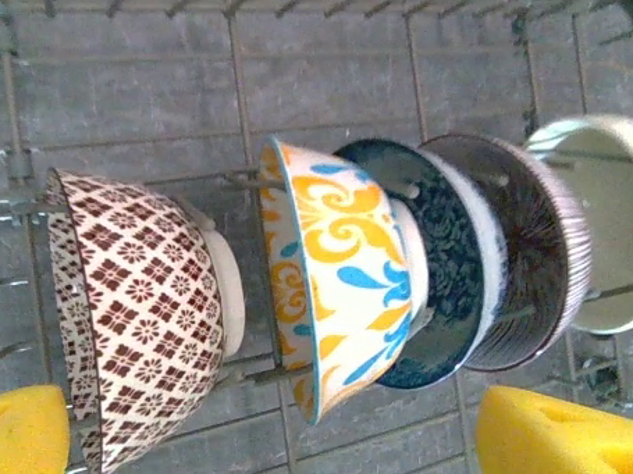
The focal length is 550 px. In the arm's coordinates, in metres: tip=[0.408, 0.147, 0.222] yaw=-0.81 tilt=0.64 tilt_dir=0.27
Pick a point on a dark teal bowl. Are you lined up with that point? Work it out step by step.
Dark teal bowl: at (448, 268)
Going straight down, the gripper lands at: (187, 344)
Error right in the picture ≈ 0.103 m
Error up in the picture ≈ 0.023 m
Picture right, in the arm's axes = (cos(yaw), sin(yaw)) = (cos(-0.81), sin(-0.81)) = (0.689, -0.724)
Picture up, in the arm's axes = (-sin(yaw), cos(yaw)) = (0.724, 0.689)
Move = error right × picture right + error up × picture up = 0.103 × (0.689, -0.724) + 0.023 × (0.724, 0.689) = (0.088, -0.059) m
Target = tip + move = (0.408, 0.147) + (0.088, -0.059) = (0.496, 0.088) m
Length of the move = √(0.088² + (-0.059)²) = 0.106 m
Lined up (within 0.02 m)? 0.106 ≥ 0.02, so no
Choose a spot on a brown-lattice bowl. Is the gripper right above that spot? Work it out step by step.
Brown-lattice bowl: at (135, 317)
Going straight down, the gripper lands at: (187, 344)
Error right in the picture ≈ -0.017 m
Error up in the picture ≈ 0.009 m
Picture right, in the arm's axes = (cos(yaw), sin(yaw)) = (cos(-0.81), sin(-0.81)) = (0.689, -0.724)
Picture up, in the arm's axes = (-sin(yaw), cos(yaw)) = (0.724, 0.689)
Move = error right × picture right + error up × picture up = -0.017 × (0.689, -0.724) + 0.009 × (0.724, 0.689) = (-0.005, 0.019) m
Target = tip + move = (0.408, 0.147) + (-0.005, 0.019) = (0.403, 0.166) m
Length of the move = √((-0.005)² + 0.019²) = 0.01965 m
Lined up (within 0.02 m)? 0.01965 < 0.02, so yes
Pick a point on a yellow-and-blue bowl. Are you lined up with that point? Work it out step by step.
Yellow-and-blue bowl: at (337, 275)
Going straight down, the gripper lands at: (187, 344)
Error right in the picture ≈ 0.048 m
Error up in the picture ≈ 0.022 m
Picture right, in the arm's axes = (cos(yaw), sin(yaw)) = (cos(-0.81), sin(-0.81)) = (0.689, -0.724)
Picture up, in the arm's axes = (-sin(yaw), cos(yaw)) = (0.724, 0.689)
Move = error right × picture right + error up × picture up = 0.048 × (0.689, -0.724) + 0.022 × (0.724, 0.689) = (0.049, -0.020) m
Target = tip + move = (0.408, 0.147) + (0.049, -0.020) = (0.457, 0.127) m
Length of the move = √(0.049² + (-0.020)²) = 0.053 m
Lined up (within 0.02 m)? 0.053 ≥ 0.02, so no
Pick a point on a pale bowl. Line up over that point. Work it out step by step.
Pale bowl: at (622, 241)
Going straight down, the gripper lands at: (187, 344)
Error right in the picture ≈ 0.206 m
Error up in the picture ≈ 0.035 m
Picture right, in the arm's axes = (cos(yaw), sin(yaw)) = (cos(-0.81), sin(-0.81)) = (0.689, -0.724)
Picture up, in the arm's axes = (-sin(yaw), cos(yaw)) = (0.724, 0.689)
Move = error right × picture right + error up × picture up = 0.206 × (0.689, -0.724) + 0.035 × (0.724, 0.689) = (0.167, -0.125) m
Target = tip + move = (0.408, 0.147) + (0.167, -0.125) = (0.575, 0.022) m
Length of the move = √(0.167² + (-0.125)²) = 0.209 m
Lined up to begin with (within 0.02 m)? 0.209 ≥ 0.02, so no
